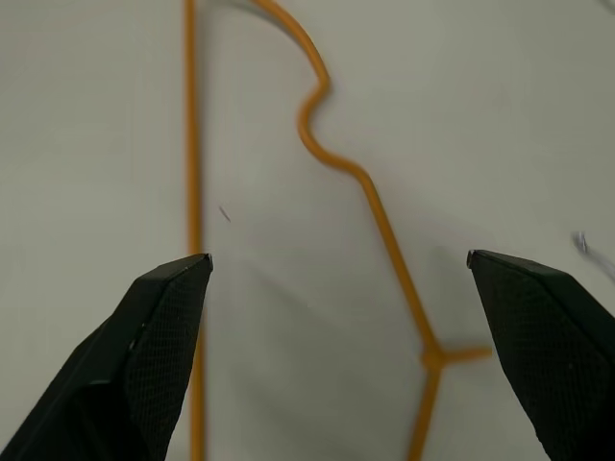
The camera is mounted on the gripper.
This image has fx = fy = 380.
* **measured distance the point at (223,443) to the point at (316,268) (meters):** 0.061
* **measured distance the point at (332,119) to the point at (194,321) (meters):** 0.089
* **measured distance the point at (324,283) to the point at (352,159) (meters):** 0.046
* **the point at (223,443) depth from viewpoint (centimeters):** 11.0
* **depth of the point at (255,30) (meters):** 0.147
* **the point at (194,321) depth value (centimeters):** 8.5
